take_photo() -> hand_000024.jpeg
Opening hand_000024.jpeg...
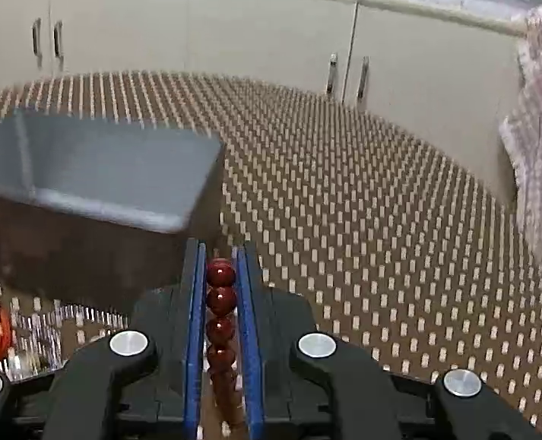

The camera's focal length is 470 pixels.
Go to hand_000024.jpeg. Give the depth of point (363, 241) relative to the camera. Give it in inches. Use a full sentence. The distance from the camera to point (363, 241) comes out to 12.3 inches.
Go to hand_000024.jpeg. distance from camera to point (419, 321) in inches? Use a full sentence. In camera coordinates, point (419, 321) has a depth of 10.1 inches.
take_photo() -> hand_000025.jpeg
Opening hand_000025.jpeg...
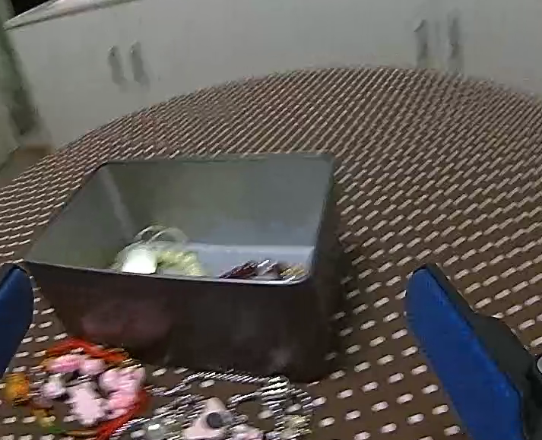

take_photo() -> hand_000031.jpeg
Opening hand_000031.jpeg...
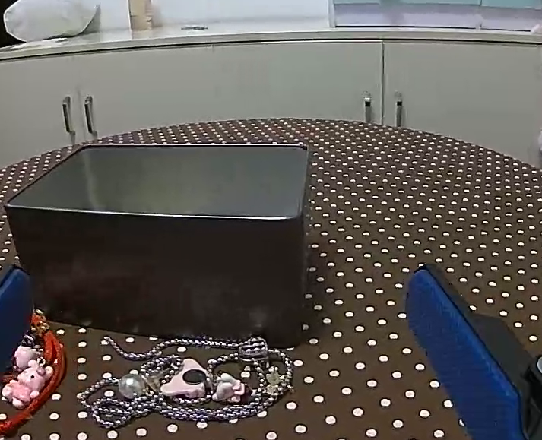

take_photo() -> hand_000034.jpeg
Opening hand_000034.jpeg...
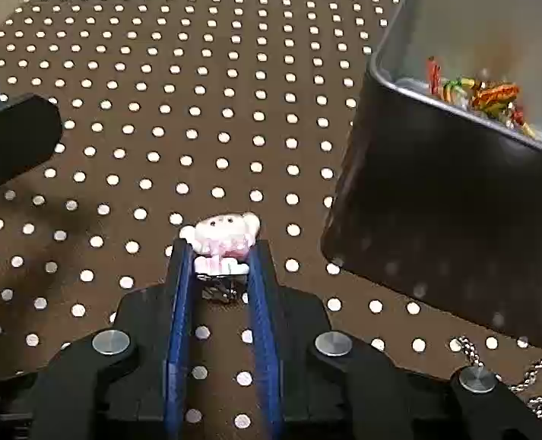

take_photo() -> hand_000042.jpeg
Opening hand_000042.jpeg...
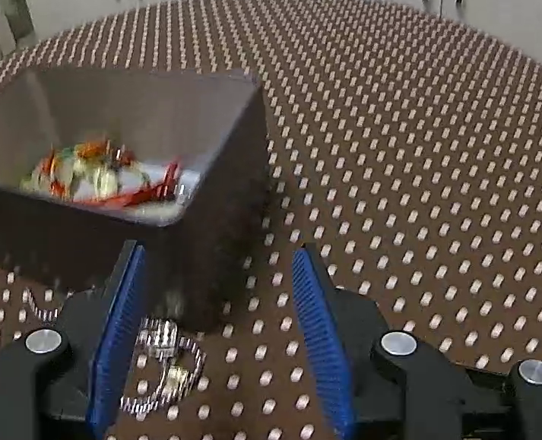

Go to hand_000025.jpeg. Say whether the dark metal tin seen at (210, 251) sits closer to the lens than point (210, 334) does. No.
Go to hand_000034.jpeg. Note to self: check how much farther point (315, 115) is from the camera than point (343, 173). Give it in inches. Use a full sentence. Taking point (343, 173) as the reference, point (315, 115) is farther away by 2.3 inches.
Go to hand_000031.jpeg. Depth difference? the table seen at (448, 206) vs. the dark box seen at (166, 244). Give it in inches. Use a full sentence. The depth gap between the dark box seen at (166, 244) and the farther table seen at (448, 206) is 5.4 inches.
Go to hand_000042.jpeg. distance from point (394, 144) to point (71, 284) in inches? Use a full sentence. Point (394, 144) and point (71, 284) are 7.5 inches apart.
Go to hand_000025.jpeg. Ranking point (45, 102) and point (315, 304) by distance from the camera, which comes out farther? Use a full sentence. When point (45, 102) and point (315, 304) are compared by camera distance, the farther is point (45, 102).
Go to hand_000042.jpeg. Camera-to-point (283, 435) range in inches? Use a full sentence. The depth of point (283, 435) is 6.2 inches.
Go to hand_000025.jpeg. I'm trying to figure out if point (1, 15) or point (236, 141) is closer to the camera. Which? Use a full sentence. Looking at point (1, 15) and point (236, 141), the camera sits closer to point (236, 141).
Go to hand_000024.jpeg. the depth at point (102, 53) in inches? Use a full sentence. Point (102, 53) lies at roughly 41.1 inches from the camera.
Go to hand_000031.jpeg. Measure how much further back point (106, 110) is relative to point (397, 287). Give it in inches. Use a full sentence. Depth-wise, point (106, 110) exceeds point (397, 287) by 33.5 inches.
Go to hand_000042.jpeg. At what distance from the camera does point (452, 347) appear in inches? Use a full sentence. The depth at point (452, 347) is 6.9 inches.
